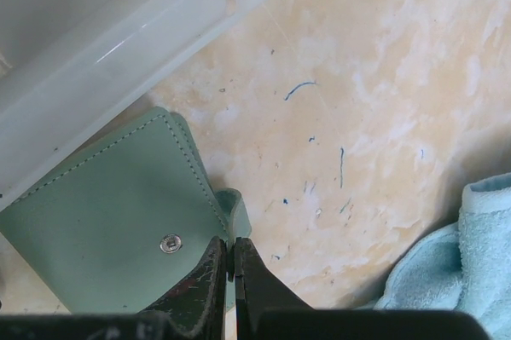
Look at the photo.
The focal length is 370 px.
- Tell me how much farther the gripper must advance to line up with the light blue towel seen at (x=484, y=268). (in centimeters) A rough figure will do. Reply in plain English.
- In the gripper's forward direction, the gap from the tips to the light blue towel seen at (x=484, y=268) measures 4 centimeters.
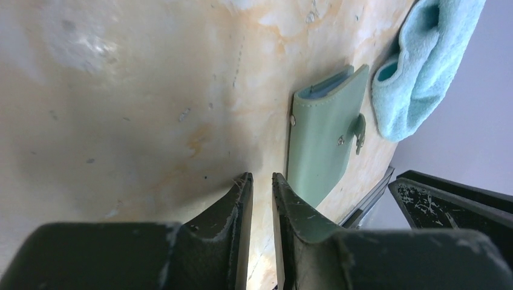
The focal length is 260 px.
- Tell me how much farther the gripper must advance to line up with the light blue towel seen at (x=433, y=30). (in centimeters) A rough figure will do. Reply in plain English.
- In the gripper's forward direction, the gap from the tips to the light blue towel seen at (x=433, y=30) measures 18 centimeters.
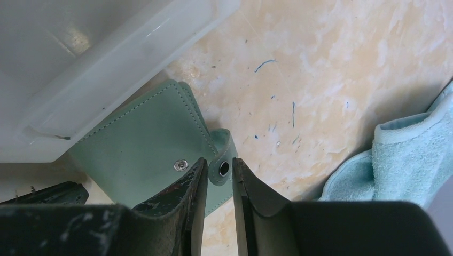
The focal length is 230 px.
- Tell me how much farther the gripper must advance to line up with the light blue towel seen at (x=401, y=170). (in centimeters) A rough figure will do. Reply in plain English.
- In the gripper's forward direction, the gap from the tips to the light blue towel seen at (x=401, y=170) measures 4 centimeters.
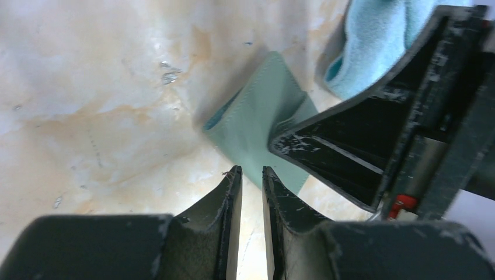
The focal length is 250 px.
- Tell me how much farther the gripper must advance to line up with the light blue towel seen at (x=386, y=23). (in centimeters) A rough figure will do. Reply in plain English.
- In the gripper's forward direction, the gap from the tips to the light blue towel seen at (x=386, y=23) measures 13 centimeters.
